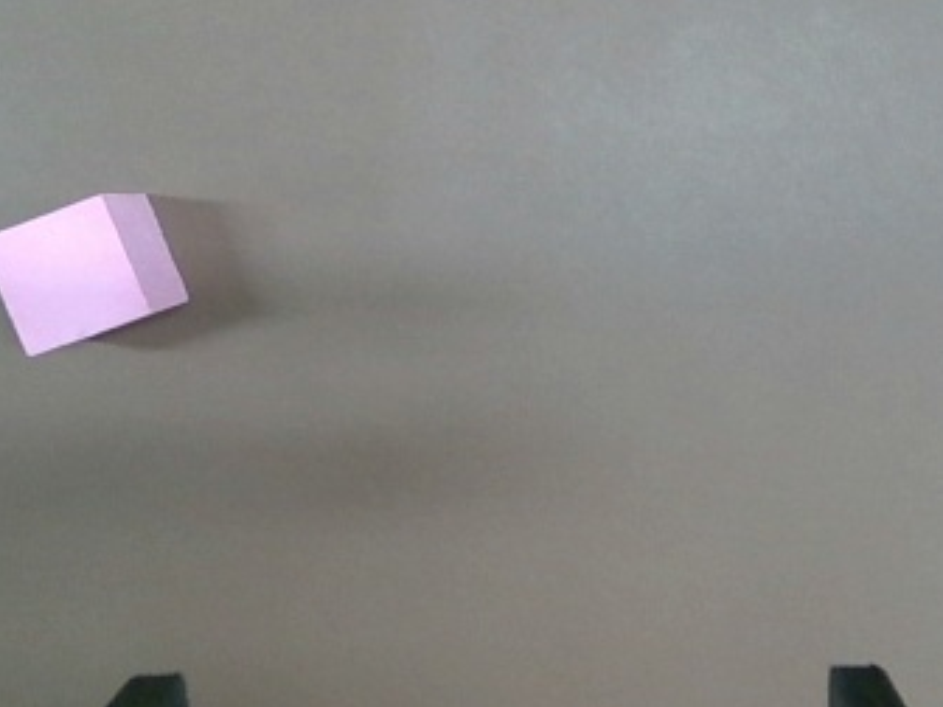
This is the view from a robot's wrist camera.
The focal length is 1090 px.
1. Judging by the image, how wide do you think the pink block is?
The width of the pink block is 7.7 centimeters.
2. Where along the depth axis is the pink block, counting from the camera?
The camera sees the pink block at a depth of 49.6 centimeters.
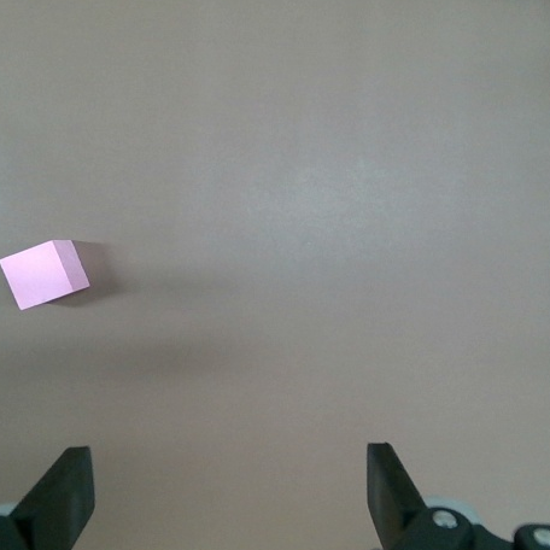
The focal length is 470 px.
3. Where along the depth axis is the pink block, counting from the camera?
The camera sees the pink block at a depth of 49.5 centimeters.
